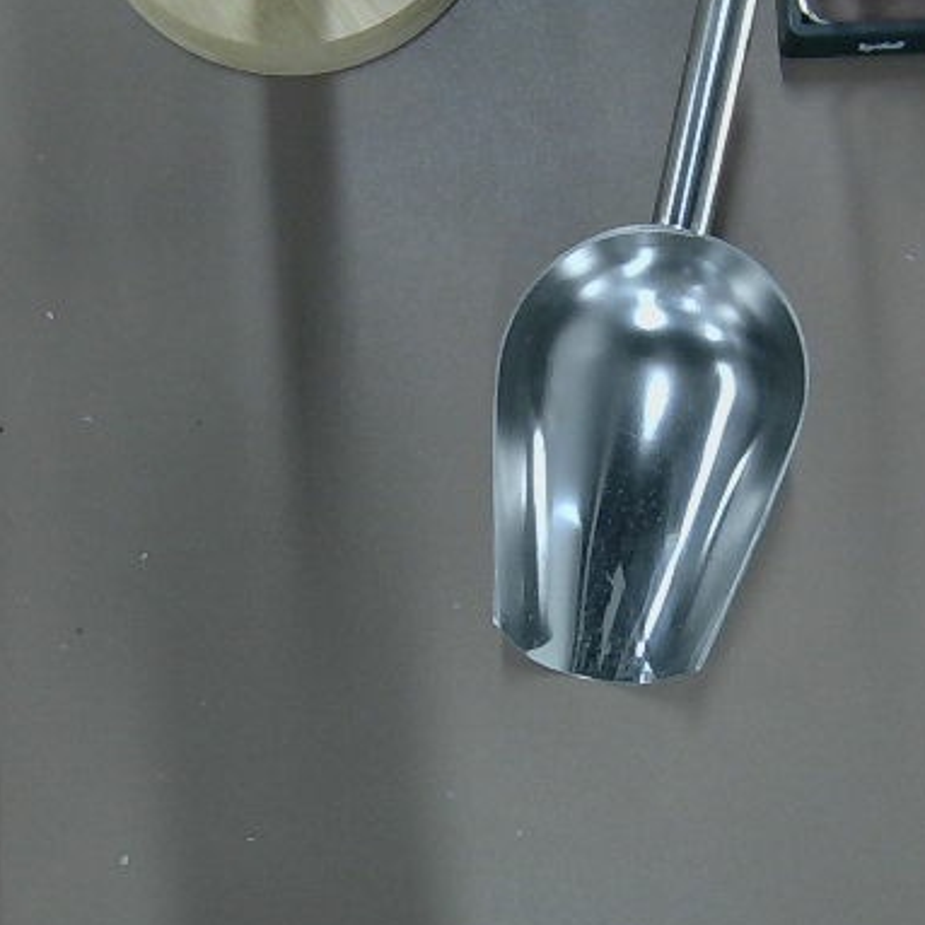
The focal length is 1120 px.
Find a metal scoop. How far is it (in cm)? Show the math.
Location: (653, 486)
Opposite edges: (516, 311), (798, 321)
Span in the image = √((798 - 516)² + (321 - 311)²) = 282 px
Actual span ≈ 8.7 cm
Distance = focal length × actual span / span in the image = 1120 × 8.7 / 282 = 34.6 cm
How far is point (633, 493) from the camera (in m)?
0.351
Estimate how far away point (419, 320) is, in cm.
38.8
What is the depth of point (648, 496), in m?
0.351
